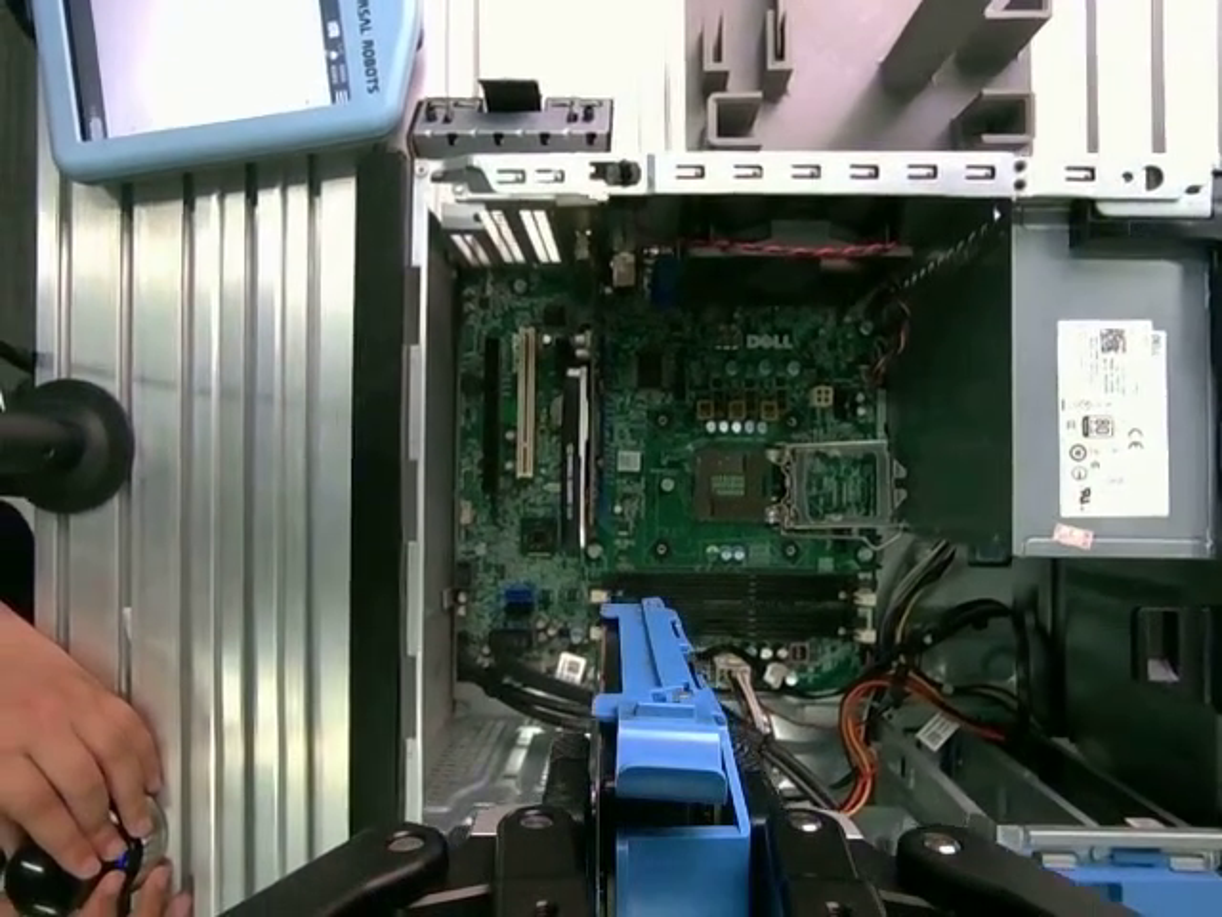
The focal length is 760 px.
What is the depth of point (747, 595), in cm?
43.2
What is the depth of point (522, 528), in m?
0.438
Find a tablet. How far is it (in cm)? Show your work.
Location: (155, 85)
Opposite edges: (44, 90), (407, 90)
Size in the image = 407 − 44 = 363 px
Physical size ≈ 21.8 cm
Distance from the camera = focal length × physical size ÷ size in the image = 760 × 21.8 ÷ 363 = 45.6 cm
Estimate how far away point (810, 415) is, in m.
0.437
